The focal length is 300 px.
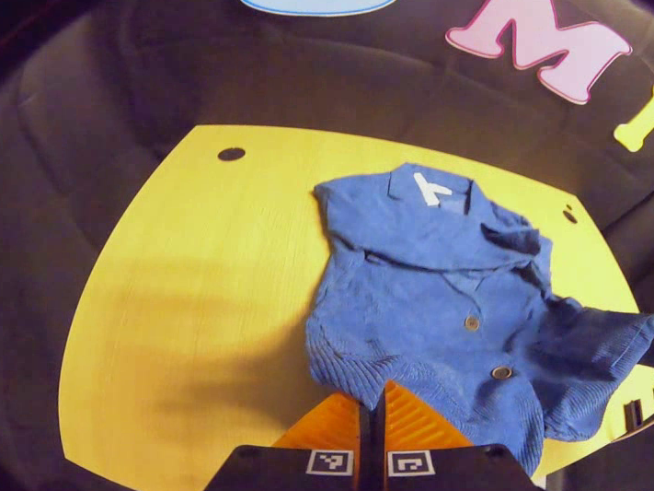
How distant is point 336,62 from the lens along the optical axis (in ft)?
1.409

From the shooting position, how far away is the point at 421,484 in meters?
0.053

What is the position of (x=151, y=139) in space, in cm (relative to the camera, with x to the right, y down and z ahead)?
(-41.8, -29.3, 56.1)

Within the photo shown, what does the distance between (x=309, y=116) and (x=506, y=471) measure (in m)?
0.631

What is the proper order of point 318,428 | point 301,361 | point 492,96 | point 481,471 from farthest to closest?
point 492,96 > point 301,361 > point 318,428 > point 481,471

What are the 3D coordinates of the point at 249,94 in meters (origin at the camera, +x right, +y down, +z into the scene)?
(-0.160, -0.336, 0.493)

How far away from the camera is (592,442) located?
195mm

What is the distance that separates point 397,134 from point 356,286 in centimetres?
40.4

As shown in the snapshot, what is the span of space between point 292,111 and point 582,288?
2.354ft

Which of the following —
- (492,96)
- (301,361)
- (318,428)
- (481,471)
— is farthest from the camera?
(492,96)

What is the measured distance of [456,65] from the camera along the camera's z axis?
0.394 meters

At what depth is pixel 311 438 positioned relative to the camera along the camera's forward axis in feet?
0.289

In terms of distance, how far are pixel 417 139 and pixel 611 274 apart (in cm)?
61.5

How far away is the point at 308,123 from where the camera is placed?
0.566 m

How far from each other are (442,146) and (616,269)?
1.958 ft

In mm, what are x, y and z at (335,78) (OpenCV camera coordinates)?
(1, -352, 466)

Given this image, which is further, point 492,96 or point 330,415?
point 492,96

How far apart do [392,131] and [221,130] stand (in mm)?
372

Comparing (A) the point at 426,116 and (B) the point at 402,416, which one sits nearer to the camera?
(B) the point at 402,416

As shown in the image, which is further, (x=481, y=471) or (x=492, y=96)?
(x=492, y=96)

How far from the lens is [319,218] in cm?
45.5

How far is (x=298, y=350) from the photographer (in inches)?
12.38

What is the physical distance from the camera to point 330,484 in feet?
0.192
